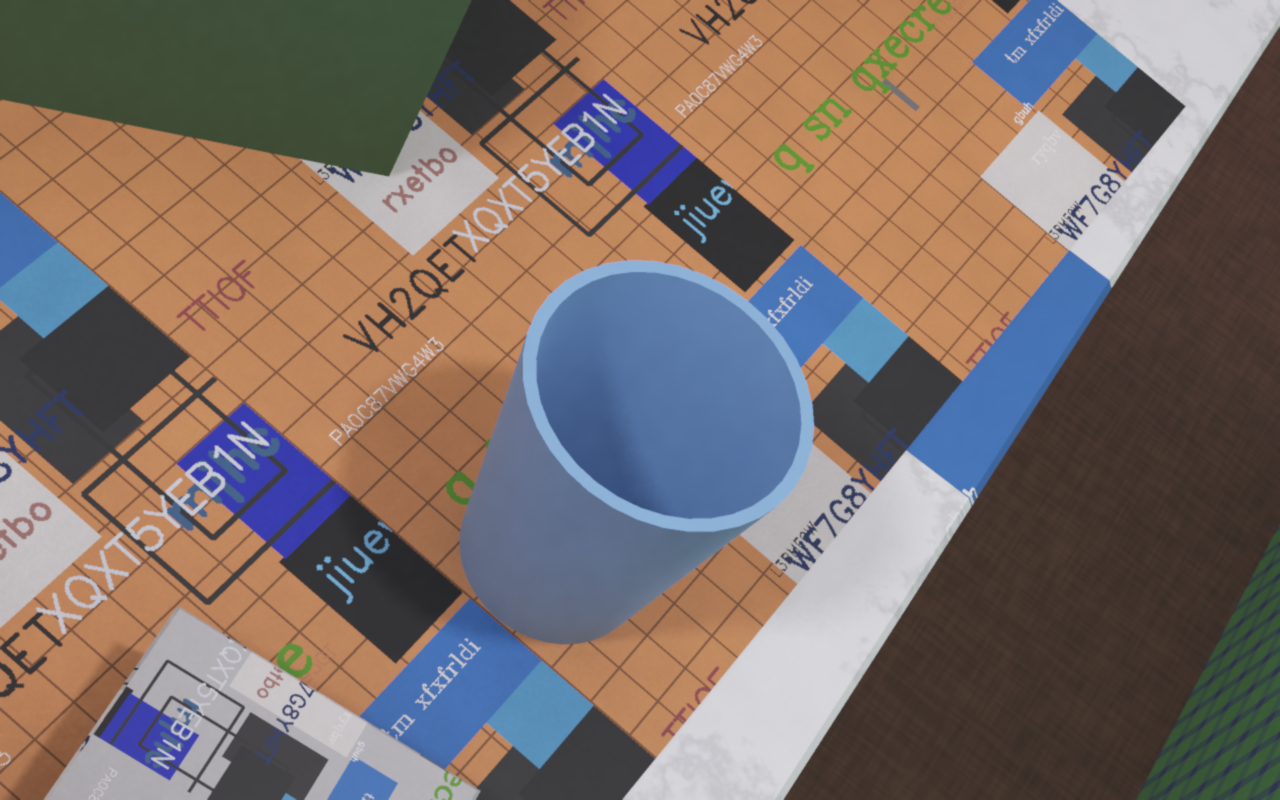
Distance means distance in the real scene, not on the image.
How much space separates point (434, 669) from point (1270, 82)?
173.9 cm

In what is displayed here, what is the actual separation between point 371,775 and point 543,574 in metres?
0.062

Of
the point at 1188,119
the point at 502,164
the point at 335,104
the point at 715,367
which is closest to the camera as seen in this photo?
the point at 715,367

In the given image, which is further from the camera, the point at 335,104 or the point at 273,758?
the point at 335,104

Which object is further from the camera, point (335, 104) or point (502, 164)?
point (502, 164)

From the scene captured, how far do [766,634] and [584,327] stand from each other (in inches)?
3.93

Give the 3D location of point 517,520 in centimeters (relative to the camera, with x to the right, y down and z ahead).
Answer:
(-2.7, 2.6, 52.9)

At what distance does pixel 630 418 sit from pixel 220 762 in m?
0.133

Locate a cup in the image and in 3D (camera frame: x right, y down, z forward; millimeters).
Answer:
(642,428), at (1, 7, 571)

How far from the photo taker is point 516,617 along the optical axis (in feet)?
1.840

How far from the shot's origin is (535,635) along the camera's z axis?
0.566 m

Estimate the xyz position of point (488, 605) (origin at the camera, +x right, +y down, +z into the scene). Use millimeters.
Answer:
(-36, 48, 565)

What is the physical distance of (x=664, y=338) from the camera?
0.549 meters

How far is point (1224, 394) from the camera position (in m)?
1.936

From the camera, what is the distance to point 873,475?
62.8 centimetres

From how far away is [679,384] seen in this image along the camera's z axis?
21.94 inches

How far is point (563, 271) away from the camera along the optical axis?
0.625 metres

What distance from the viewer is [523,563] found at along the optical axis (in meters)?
0.539
